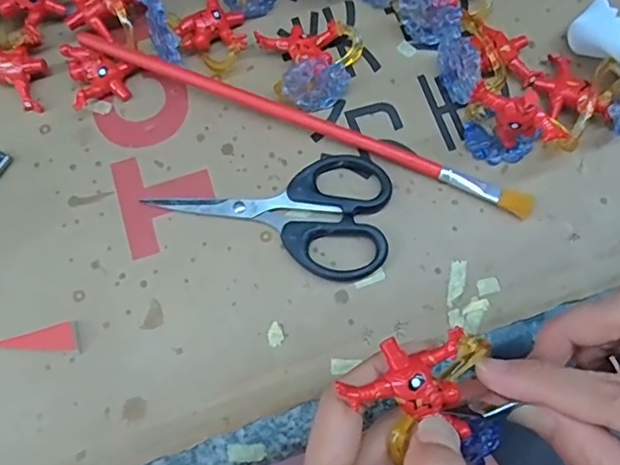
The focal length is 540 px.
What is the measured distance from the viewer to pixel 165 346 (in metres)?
0.270

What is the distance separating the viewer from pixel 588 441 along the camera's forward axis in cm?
18.2

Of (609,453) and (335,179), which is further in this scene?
(335,179)

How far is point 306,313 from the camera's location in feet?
0.899

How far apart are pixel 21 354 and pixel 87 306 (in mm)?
37

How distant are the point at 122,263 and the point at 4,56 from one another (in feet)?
0.452

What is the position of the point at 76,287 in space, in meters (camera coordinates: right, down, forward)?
(-0.119, 0.028, 0.279)

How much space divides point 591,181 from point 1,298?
1.022 feet

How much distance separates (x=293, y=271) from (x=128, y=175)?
0.345ft

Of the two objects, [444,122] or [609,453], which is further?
[444,122]

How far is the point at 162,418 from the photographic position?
0.855 ft

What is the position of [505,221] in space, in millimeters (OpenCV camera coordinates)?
(101, -6, 281)

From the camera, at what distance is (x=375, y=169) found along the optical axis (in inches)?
11.30

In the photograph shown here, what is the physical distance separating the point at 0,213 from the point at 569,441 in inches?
11.31

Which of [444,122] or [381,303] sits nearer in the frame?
[381,303]

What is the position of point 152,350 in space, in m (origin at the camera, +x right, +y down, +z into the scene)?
(-0.078, 0.058, 0.269)

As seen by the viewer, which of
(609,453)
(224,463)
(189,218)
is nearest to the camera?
(609,453)

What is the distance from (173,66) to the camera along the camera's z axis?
0.300 m

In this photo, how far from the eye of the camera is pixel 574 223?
11.08 inches

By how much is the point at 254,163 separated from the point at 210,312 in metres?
0.084

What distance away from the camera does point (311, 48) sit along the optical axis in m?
0.300

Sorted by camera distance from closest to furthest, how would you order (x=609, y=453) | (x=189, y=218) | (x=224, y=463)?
(x=609, y=453) → (x=224, y=463) → (x=189, y=218)

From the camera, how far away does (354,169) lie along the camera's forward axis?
29.1cm
